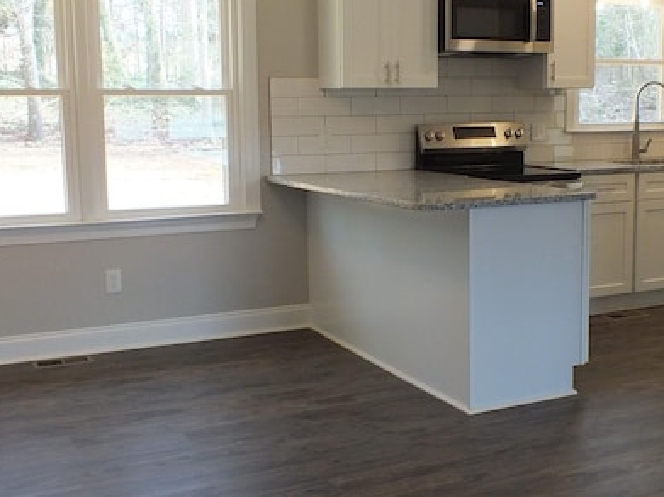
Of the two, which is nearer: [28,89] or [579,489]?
[579,489]

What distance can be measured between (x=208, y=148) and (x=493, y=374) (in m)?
2.06

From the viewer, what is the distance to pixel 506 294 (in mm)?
3544

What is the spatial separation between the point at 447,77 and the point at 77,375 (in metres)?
2.61

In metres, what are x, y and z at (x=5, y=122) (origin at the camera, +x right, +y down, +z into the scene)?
(-1.54, -0.60, 4.36)

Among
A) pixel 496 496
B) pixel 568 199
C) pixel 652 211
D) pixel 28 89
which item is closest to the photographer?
pixel 496 496

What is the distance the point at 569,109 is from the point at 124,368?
3160 mm

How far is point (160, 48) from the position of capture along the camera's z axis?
15.1ft

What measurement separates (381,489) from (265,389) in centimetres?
119

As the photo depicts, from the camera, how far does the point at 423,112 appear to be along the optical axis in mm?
5135

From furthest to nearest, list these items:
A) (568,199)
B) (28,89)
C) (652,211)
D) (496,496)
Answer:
(652,211), (28,89), (568,199), (496,496)

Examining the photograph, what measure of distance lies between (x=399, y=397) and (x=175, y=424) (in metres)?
0.93

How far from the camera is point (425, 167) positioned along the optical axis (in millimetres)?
5082

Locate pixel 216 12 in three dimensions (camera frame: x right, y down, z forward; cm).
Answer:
(-60, -124, 469)

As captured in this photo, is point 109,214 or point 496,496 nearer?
point 496,496

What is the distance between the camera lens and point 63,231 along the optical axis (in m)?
4.51

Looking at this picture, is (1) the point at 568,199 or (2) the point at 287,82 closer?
(1) the point at 568,199

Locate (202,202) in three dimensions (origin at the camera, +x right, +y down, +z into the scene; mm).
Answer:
(-683, -246, 4797)

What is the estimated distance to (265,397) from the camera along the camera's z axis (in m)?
3.87

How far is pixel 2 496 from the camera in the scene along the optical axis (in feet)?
9.74

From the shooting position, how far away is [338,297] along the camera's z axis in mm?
4719

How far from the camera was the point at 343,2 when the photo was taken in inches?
180

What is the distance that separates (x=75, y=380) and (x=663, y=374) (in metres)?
2.71
